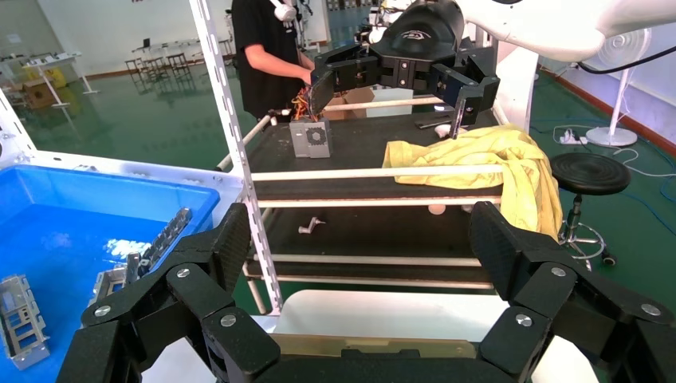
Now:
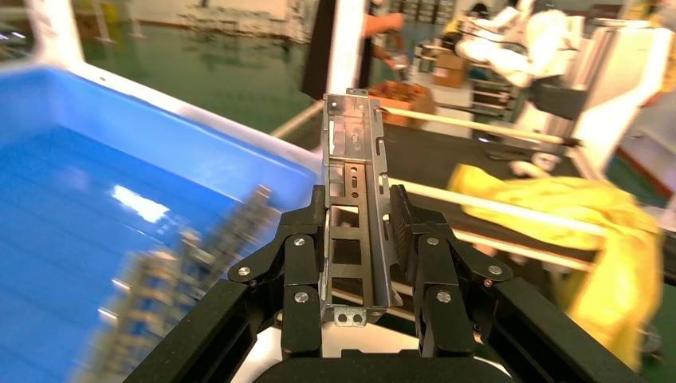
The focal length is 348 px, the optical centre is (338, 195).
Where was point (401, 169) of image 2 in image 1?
[341, 159]
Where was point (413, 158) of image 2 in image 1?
[351, 146]
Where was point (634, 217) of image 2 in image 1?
[521, 150]
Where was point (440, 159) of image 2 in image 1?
[374, 141]
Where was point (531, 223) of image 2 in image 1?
[447, 176]
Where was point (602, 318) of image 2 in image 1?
hidden
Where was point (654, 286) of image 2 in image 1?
[553, 201]
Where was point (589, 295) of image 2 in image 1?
hidden
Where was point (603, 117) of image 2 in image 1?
[517, 64]
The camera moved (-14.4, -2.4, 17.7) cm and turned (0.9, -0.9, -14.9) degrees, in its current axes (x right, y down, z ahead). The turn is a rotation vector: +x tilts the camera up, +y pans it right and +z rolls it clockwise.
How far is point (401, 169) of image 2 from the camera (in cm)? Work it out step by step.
In image 1: (341, 159)
Lens distortion: small
Without the rotation = (341, 159) rotated by (-0.9, 0.9, 14.9) degrees = (355, 167)
Parallax in x = 355 − 401 = -46 px
Pixels from centre = 355 − 338 = 17 px
Depth = (focal length × move right − pixels from centre × move ahead) ÷ parallax = (348 × (-14.4) − 17 × 17.7) ÷ (-46) = (-5011.2 − 300.9) ÷ (-46) = -5312.1 ÷ (-46) = 115.5 cm
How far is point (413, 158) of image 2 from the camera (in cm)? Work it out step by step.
In image 1: (351, 146)
Lens distortion: small
Without the rotation = (351, 146) rotated by (-0.9, 0.9, 14.9) degrees = (368, 157)
Parallax in x = 368 − 413 = -45 px
Pixels from centre = 368 − 338 = 30 px
Depth = (focal length × move right − pixels from centre × move ahead) ÷ parallax = (348 × (-14.4) − 30 × 17.7) ÷ (-45) = (-5011.2 − 531) ÷ (-45) = -5542.2 ÷ (-45) = 123.2 cm
